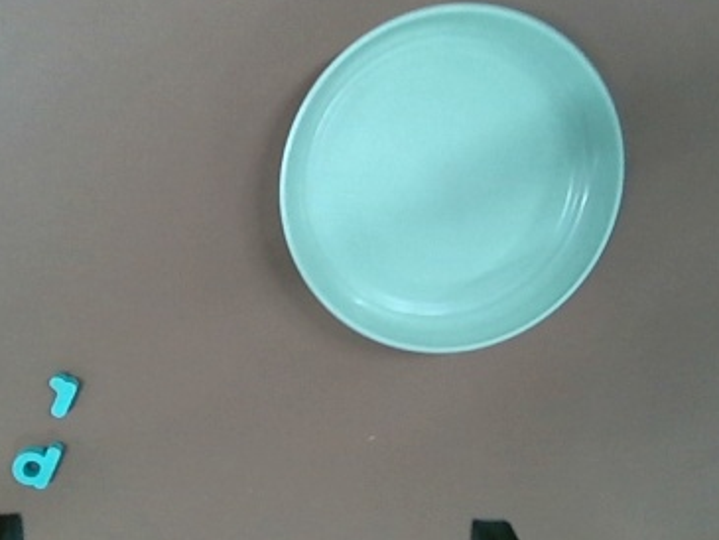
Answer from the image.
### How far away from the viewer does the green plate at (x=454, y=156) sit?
Approx. 17.5 in

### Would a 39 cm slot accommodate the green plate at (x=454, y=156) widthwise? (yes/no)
Yes

